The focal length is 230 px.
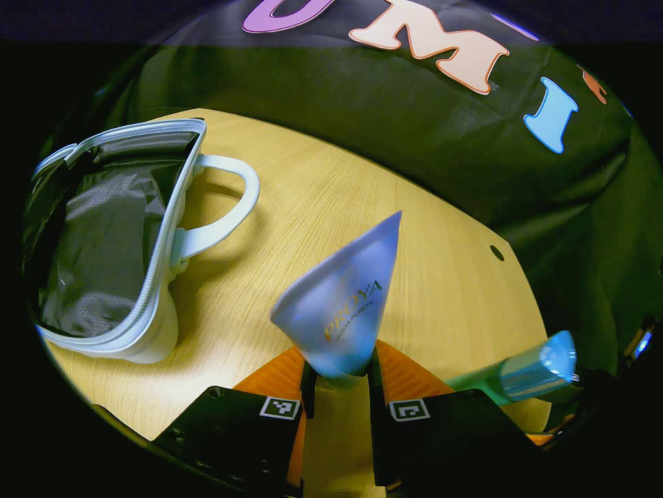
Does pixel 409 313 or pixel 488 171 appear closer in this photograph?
pixel 409 313

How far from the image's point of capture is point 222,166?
0.194m

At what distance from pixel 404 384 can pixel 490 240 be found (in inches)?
21.03

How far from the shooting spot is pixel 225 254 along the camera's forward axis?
0.191 metres

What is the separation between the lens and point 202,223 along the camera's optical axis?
205 millimetres

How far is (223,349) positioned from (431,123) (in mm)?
526

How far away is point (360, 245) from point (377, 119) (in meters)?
0.444

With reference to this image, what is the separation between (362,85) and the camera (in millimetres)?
336

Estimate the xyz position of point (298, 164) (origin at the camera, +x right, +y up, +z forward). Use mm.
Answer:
(-61, 167, 358)

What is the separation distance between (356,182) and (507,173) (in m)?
0.372

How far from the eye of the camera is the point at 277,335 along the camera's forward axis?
15.7cm

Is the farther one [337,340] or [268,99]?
[268,99]

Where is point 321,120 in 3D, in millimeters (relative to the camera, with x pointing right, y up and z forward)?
(-29, 335, 427)

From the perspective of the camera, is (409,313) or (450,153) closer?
(409,313)

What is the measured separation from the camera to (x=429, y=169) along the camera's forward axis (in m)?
0.436

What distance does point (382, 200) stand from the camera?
0.367m

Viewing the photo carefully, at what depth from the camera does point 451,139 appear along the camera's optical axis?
36.7cm

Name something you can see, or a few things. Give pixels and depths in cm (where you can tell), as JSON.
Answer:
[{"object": "pale blue cream tube", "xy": [342, 310], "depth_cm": 8.2}, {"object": "open white suitcase", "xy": [112, 235]}, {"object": "bottle", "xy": [527, 371]}]
